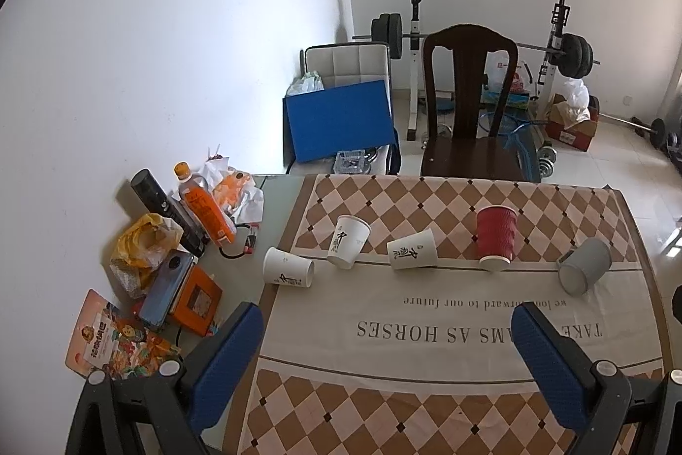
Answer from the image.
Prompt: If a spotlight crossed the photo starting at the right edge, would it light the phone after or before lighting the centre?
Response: after

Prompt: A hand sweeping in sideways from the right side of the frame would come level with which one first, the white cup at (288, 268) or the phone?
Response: the white cup

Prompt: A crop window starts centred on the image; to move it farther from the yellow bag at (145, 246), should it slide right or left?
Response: right

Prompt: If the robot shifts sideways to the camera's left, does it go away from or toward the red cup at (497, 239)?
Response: away from

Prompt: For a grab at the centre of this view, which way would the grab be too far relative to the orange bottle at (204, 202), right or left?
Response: right

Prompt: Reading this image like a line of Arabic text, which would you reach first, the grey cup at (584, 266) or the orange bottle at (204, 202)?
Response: the grey cup

